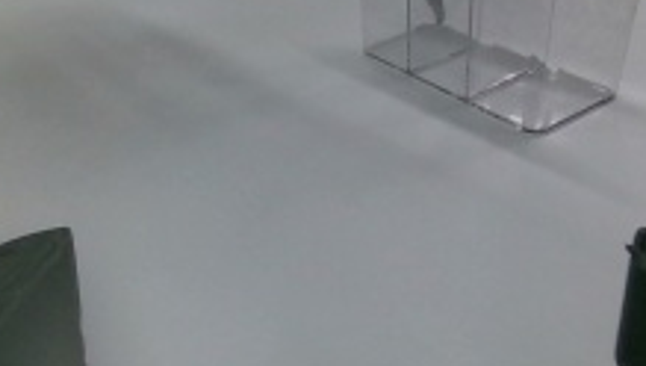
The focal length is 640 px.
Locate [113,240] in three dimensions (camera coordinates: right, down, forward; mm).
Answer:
(-83, 23, 248)

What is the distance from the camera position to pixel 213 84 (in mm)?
356

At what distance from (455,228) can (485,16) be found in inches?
3.93

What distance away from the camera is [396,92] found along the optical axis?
33.0 cm

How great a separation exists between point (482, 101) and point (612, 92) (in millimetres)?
59

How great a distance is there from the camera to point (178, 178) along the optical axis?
0.281 meters

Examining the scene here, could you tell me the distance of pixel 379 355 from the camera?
0.192 m

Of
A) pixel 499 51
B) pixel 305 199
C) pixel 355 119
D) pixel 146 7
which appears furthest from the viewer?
pixel 146 7

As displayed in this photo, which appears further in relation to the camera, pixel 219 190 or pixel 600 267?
pixel 219 190

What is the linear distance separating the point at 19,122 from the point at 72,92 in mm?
36

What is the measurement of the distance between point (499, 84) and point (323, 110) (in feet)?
0.277

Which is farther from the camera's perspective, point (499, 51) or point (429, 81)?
point (429, 81)

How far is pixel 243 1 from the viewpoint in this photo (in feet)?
1.510

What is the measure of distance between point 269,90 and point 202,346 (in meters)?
0.176

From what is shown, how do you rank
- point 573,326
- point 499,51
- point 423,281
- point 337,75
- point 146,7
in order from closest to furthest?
point 573,326
point 423,281
point 499,51
point 337,75
point 146,7

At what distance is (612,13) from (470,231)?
0.380ft

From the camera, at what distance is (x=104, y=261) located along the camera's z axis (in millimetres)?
239

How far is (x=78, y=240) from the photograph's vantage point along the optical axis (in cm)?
25.1

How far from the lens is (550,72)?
272mm

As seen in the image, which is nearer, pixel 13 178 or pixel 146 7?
pixel 13 178

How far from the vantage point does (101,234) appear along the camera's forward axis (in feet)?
0.828

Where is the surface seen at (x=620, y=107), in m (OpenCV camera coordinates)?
(0.135, -0.034, 0.299)

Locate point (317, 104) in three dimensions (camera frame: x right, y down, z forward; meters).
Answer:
(-0.003, -0.039, 0.327)
